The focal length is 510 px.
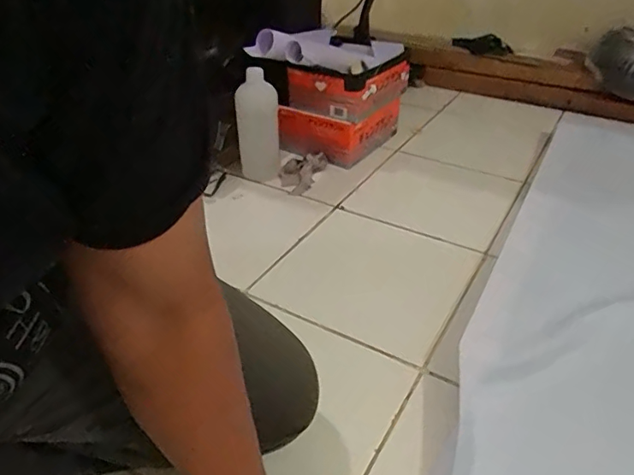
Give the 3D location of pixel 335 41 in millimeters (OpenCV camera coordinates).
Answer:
(46, -481, 1252)

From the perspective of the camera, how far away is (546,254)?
1000 mm

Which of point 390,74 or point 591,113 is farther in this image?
point 591,113

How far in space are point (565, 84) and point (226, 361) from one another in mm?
1419

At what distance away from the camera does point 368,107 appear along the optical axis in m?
1.11

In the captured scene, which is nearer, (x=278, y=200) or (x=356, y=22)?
(x=278, y=200)

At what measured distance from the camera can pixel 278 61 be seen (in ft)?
3.71

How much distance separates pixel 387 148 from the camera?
49.20 inches

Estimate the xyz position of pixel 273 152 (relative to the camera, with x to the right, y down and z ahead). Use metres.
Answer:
(-0.095, -0.185, 1.109)

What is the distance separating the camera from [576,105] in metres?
1.42

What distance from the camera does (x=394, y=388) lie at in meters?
0.69

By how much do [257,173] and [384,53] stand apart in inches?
17.33

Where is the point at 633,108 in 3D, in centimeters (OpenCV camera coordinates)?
(80.4, -32.7, 129.8)

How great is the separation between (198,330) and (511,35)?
166.6 centimetres

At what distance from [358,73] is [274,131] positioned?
0.22 meters

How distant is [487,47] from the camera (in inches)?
63.00

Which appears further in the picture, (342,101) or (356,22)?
(356,22)

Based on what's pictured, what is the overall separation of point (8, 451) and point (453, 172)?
97.2 centimetres

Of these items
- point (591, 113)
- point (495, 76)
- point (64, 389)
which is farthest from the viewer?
point (495, 76)

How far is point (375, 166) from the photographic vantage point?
1.21 meters

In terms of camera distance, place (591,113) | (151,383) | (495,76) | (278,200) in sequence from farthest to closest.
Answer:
(495,76), (591,113), (278,200), (151,383)

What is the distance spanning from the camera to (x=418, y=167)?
119.6 cm

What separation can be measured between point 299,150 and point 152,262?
3.016 feet
